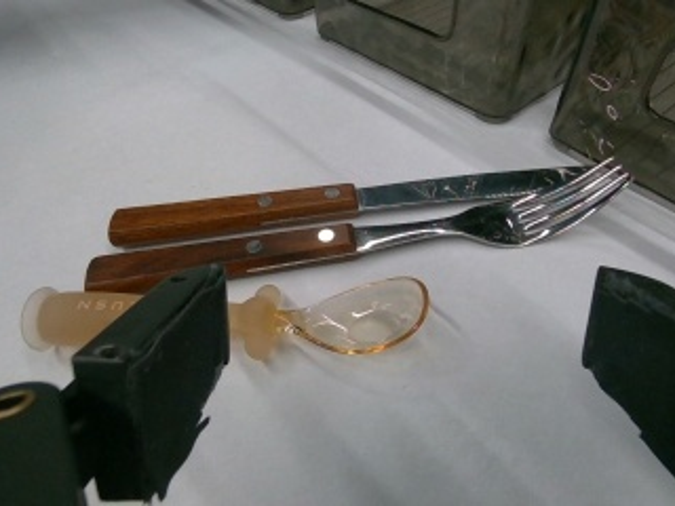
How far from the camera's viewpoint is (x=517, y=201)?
0.586 feet

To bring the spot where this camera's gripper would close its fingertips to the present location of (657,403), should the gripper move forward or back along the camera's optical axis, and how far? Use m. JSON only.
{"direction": "back", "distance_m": 0.040}

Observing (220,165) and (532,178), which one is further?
(220,165)

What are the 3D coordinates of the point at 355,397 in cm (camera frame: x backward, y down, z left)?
(-13.7, 4.3, -0.5)

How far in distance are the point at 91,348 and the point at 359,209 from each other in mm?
129

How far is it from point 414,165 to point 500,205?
45 mm

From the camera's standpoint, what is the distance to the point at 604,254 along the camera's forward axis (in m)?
0.16

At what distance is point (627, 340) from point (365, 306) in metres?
0.09

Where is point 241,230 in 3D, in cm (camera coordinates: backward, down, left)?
(-18.3, -0.9, 3.8)

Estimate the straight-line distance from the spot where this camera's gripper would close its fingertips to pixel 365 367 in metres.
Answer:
0.04

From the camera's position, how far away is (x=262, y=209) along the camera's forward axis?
0.18m

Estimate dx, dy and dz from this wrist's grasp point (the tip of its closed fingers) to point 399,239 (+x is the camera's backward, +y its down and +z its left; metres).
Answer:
(-0.060, -0.012, -0.009)

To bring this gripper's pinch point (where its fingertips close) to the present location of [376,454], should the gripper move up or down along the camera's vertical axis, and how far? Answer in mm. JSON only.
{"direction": "down", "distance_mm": 49}

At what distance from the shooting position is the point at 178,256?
0.545 feet

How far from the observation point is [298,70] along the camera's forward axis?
0.27 meters

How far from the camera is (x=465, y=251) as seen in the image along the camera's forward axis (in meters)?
0.17

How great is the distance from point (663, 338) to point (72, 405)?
8.9cm

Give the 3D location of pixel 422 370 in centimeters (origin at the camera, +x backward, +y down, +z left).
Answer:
(-14.2, 3.6, -2.7)

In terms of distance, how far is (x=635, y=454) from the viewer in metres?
0.12

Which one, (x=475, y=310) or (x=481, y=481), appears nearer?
(x=481, y=481)

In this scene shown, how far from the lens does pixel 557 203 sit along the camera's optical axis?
0.575ft

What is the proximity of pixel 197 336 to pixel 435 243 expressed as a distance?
113mm

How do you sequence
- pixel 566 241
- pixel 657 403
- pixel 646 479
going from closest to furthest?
pixel 657 403 → pixel 646 479 → pixel 566 241

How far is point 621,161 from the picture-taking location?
0.18 meters

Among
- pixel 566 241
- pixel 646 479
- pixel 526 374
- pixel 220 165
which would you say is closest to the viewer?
pixel 646 479

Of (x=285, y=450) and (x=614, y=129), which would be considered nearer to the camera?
(x=285, y=450)

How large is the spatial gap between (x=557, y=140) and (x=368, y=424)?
15.4 centimetres
